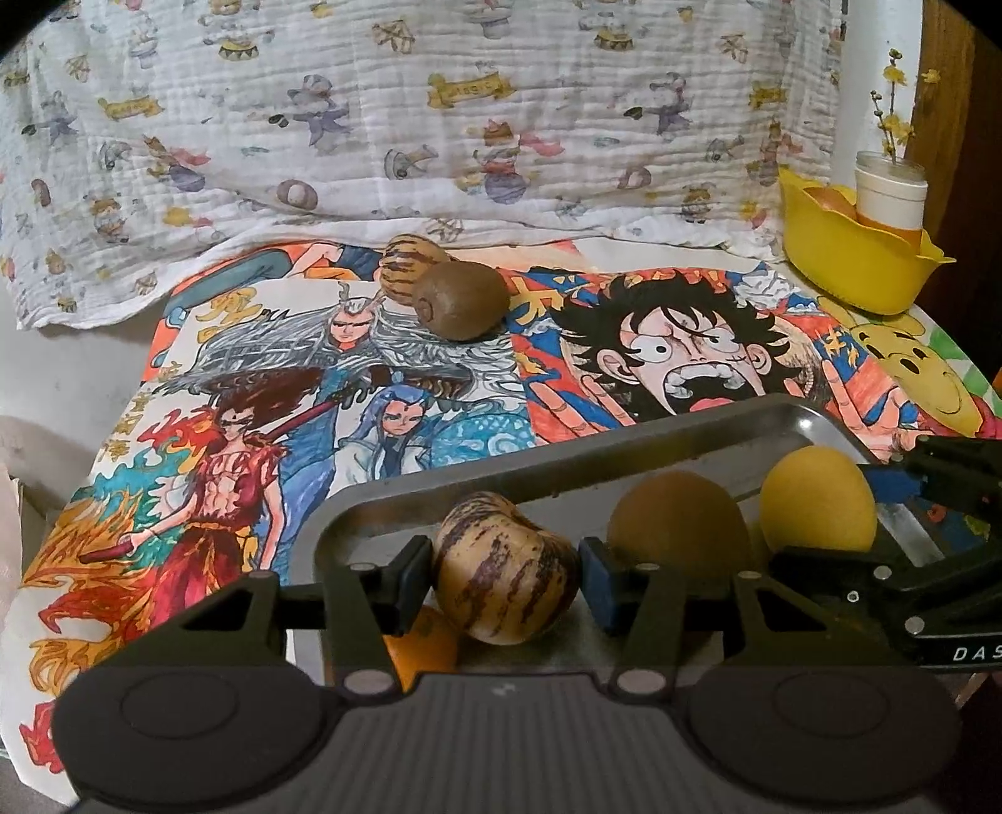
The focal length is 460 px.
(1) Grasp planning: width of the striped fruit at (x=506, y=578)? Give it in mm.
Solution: 46mm
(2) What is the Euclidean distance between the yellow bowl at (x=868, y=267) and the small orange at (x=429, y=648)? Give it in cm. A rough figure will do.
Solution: 47cm
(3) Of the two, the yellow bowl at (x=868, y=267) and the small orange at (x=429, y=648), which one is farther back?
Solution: the yellow bowl
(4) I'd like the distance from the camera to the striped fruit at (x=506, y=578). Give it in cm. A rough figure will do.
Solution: 13cm
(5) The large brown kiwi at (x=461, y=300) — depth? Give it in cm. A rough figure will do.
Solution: 28cm
